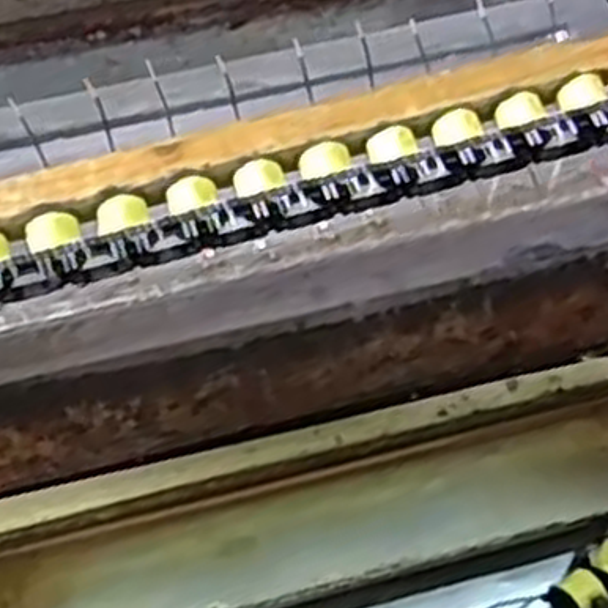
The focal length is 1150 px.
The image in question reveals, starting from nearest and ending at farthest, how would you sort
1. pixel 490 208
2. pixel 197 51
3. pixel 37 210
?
pixel 37 210 → pixel 490 208 → pixel 197 51

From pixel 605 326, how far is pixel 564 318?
0.087 feet

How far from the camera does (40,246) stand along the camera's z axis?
0.369 m

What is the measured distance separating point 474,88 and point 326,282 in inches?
3.29

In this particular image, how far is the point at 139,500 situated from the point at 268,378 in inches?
3.07

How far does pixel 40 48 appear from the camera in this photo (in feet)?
2.031

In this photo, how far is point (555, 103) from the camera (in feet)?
1.287

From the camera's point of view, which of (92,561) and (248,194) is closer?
(248,194)

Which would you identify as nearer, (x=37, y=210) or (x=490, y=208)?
(x=37, y=210)

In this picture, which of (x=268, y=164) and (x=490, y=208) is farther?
(x=490, y=208)

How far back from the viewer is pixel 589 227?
40.8 centimetres

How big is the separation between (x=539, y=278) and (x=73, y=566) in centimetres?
20.7

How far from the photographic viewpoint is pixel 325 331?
0.408 m

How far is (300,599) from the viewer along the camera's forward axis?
1.396 ft

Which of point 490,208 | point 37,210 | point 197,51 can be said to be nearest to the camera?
point 37,210

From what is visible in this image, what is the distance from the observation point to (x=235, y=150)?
383 millimetres

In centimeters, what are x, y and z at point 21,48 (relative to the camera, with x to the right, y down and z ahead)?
(-15.3, -13.8, 61.8)

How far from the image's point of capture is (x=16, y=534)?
17.69 inches

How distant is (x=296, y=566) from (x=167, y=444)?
0.068 m

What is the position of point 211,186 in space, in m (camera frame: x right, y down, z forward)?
(-0.030, -0.039, 0.376)

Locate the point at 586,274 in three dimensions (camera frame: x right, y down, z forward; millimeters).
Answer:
(104, -11, 423)

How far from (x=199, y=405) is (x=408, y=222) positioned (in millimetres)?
102

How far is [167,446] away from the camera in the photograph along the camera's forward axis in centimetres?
43.8
